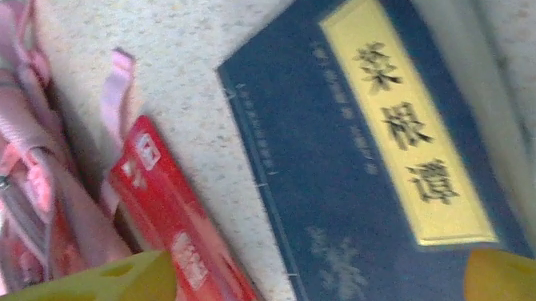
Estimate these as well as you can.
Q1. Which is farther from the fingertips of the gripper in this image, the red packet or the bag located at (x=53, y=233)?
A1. bag

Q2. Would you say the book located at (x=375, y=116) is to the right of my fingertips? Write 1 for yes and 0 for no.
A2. 1

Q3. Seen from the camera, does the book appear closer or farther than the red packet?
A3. closer

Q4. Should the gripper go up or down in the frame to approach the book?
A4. up

